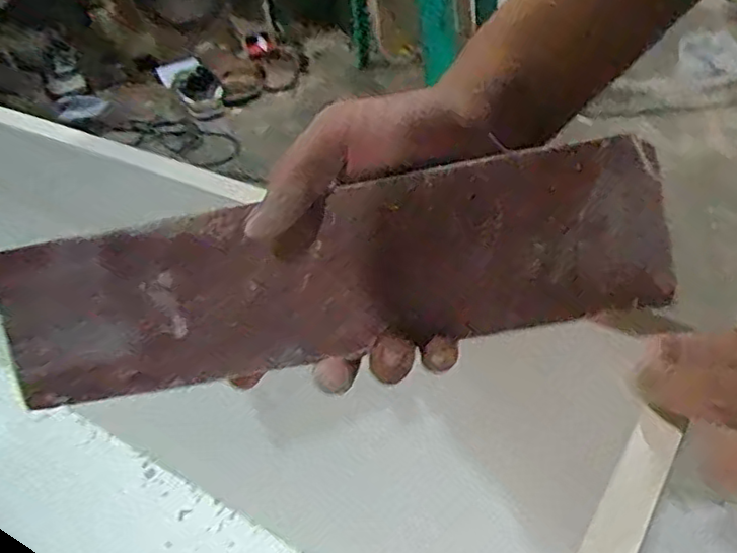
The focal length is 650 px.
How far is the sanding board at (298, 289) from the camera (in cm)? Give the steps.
Opposite edges: (2, 327), (664, 214)
True size ~ 29.5 cm
Size in pixels = sqrt((664 - 2)**2 + (327 - 214)**2) = 672 px
Distance from the camera = focal length * true size / size in pixels = 650 * 29.5 / 672 = 28.5 cm
